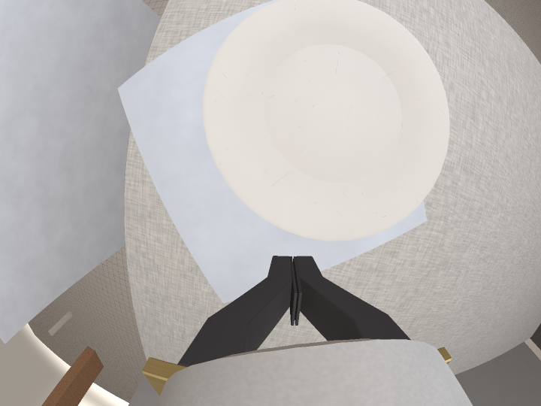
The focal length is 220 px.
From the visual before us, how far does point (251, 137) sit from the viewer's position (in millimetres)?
176

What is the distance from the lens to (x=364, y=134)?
175 millimetres

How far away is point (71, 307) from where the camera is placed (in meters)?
1.409

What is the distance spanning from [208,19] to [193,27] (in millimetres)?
17

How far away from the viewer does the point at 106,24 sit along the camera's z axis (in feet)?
0.908

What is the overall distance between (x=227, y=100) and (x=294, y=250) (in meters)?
0.153

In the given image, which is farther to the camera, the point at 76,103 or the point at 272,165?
the point at 76,103

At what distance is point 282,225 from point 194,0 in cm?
25.3

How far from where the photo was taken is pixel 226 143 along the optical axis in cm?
16.9

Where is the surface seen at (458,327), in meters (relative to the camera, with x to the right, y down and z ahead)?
(0.348, 0.230, 0.243)

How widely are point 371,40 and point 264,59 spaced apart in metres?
0.104

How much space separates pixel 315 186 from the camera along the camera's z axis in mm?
187

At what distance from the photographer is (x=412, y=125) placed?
166 mm

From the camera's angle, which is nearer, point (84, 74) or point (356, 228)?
point (356, 228)

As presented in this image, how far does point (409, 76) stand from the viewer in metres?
0.151

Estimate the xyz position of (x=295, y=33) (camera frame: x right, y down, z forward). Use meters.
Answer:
(0.022, -0.150, 0.150)
